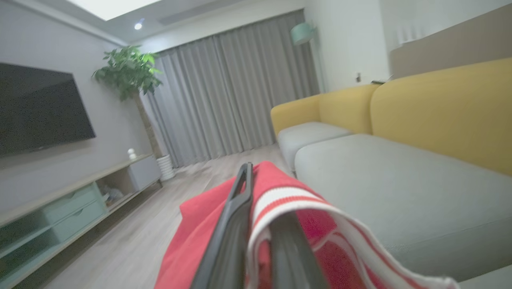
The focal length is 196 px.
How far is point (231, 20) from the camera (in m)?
3.117
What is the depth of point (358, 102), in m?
1.512
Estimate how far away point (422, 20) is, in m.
1.335
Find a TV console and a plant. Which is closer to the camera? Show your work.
TV console: pixel (61, 205), depth ≈ 137.8 cm
Plant: pixel (128, 73), depth ≈ 251.2 cm
Comparison: 137.8 < 251.2
Closer to the camera: TV console
